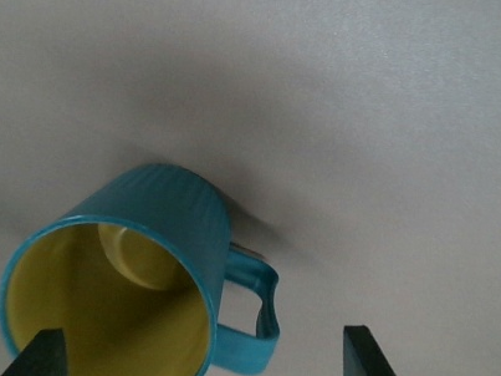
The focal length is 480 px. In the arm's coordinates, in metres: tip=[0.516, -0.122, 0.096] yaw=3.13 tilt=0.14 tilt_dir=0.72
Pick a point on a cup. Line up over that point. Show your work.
Cup: at (127, 272)
Going straight down, the gripper lands at: (209, 322)
Gap right in the image ≈ -0.059 m
Gap up in the image ≈ -0.022 m (measured parallel to the ground, though from here the point appears above the landing spot)
Image right, in the arm's axes = (cos(yaw), sin(yaw)) = (cos(3.13), sin(3.13)) = (-1.000, 0.012)
Image up, in the arm's axes = (-sin(yaw), cos(yaw)) = (-0.012, -1.000)
Move = gap right * image right + gap up * image up = -0.059 * (-1.000, 0.012) + (-0.022) * (-0.012, -1.000) = (0.059, 0.021) m
Goal = tip + move = (0.516, -0.122) + (0.059, 0.021) = (0.575, -0.101) m
Length of the move = sqrt(0.059^2 + 0.021^2) = 0.063 m
Already lined up (within 0.02 m)? 0.063 >= 0.02, so no
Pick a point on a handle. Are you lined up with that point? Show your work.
Handle: at (243, 352)
Going straight down, the gripper lands at: (209, 322)
Gap right in the image ≈ 0.010 m
Gap up in the image ≈ -0.026 m
Image right, in the arm's axes = (cos(yaw), sin(yaw)) = (cos(3.13), sin(3.13)) = (-1.000, 0.012)
Image up, in the arm's axes = (-sin(yaw), cos(yaw)) = (-0.012, -1.000)
Move = gap right * image right + gap up * image up = 0.010 * (-1.000, 0.012) + (-0.026) * (-0.012, -1.000) = (-0.010, 0.026) m
Goal = tip + move = (0.516, -0.122) + (-0.010, 0.026) = (0.506, -0.096) m
Length of the move = sqrt((-0.010)^2 + 0.026^2) = 0.028 m
Lined up (within 0.02 m)? 0.028 >= 0.02, so no
